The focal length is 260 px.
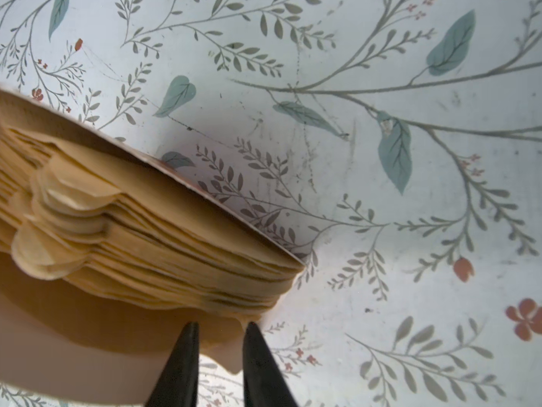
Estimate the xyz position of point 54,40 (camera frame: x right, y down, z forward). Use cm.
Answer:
(-16.2, -11.5, 16.0)

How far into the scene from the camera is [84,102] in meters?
0.160

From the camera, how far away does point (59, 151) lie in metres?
0.056

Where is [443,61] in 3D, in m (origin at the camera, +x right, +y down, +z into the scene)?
(0.083, -0.067, 0.144)

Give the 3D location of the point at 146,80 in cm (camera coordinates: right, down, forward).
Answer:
(-8.3, -7.7, 15.6)

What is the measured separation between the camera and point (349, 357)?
0.152 meters

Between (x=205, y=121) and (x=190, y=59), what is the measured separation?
0.039 meters

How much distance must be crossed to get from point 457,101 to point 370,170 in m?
0.049

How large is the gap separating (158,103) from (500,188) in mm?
187

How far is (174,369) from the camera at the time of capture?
68mm

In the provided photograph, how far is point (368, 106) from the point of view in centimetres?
14.7

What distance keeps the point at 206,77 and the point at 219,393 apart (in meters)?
0.182

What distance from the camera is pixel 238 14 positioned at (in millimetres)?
150

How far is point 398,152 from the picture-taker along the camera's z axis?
147 millimetres

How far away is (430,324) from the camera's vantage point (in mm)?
149

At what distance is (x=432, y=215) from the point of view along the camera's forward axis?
0.483 ft

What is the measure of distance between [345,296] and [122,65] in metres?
0.194

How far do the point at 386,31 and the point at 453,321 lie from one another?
14.1 centimetres
